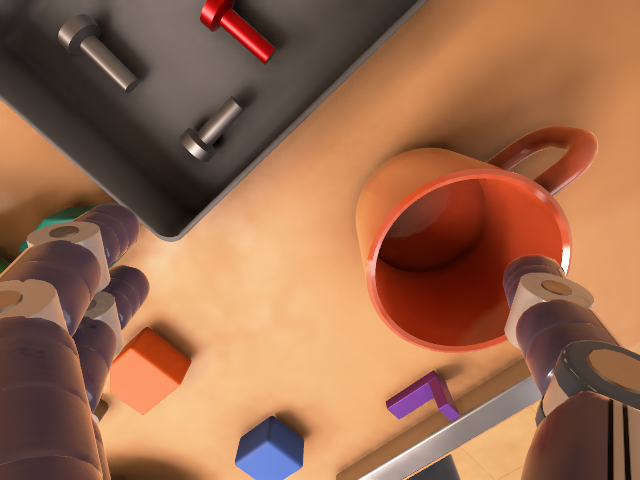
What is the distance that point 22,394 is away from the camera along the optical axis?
49 millimetres

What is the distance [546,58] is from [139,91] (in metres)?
0.229

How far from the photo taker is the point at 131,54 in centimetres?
20.2

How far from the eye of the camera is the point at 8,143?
0.225 meters

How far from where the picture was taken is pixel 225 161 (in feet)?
0.733

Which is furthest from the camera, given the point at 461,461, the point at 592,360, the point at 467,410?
the point at 461,461

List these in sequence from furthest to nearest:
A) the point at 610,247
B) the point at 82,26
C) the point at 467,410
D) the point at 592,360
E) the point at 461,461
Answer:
the point at 461,461
the point at 467,410
the point at 610,247
the point at 82,26
the point at 592,360

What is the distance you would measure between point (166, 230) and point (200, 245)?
0.048 meters

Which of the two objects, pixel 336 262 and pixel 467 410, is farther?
pixel 467 410

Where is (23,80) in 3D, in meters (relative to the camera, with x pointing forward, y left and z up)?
(0.191, 0.153, 0.082)

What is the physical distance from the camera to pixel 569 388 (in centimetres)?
7.4

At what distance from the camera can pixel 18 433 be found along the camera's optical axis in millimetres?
44

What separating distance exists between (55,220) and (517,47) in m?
0.280

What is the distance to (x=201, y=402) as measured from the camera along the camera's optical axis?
29.9 cm

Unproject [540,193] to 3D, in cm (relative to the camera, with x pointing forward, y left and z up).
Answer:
(15.0, -9.0, 1.9)

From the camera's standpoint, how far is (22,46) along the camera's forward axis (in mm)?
201

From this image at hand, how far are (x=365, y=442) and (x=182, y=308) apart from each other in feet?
0.626

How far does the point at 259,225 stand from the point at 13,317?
18.2 centimetres

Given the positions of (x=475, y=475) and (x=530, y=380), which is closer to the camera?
(x=530, y=380)

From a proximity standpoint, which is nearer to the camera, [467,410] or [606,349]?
[606,349]

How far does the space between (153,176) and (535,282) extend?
20.9 cm

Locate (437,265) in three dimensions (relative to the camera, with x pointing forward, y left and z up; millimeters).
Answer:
(247, -79, -17)

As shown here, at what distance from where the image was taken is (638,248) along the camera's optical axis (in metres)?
0.249
